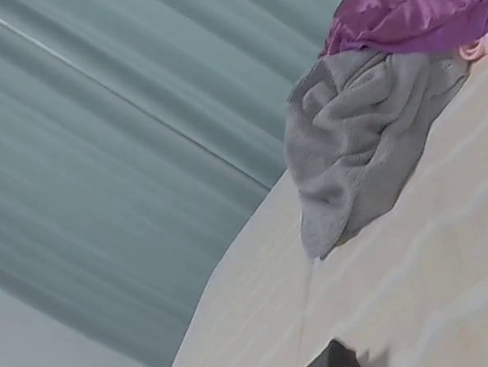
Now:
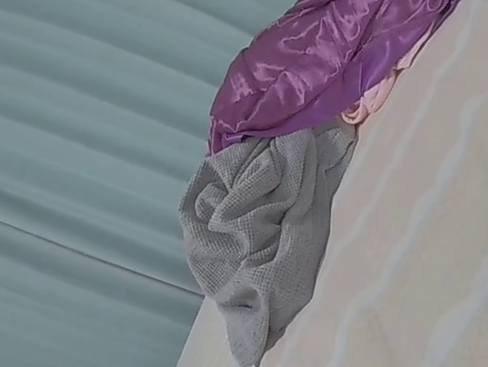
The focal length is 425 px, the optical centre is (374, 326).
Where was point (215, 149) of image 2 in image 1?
[332, 50]
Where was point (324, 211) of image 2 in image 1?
[422, 132]
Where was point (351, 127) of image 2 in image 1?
[465, 62]
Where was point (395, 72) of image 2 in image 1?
out of view
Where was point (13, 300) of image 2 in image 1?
[86, 153]
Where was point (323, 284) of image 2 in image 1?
[407, 198]
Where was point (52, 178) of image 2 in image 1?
[149, 43]
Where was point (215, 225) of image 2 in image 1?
[320, 121]
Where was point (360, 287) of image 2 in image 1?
[443, 207]
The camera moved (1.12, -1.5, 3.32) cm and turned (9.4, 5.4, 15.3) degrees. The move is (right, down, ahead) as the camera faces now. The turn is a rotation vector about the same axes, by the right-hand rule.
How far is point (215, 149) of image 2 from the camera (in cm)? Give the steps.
Match in image 1: (332, 50)
Lens distortion: too large to triangulate
Depth ~ 37.5 cm
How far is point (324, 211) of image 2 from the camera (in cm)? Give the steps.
Match in image 1: (422, 132)
Lens distortion: too large to triangulate
Depth ~ 35.7 cm
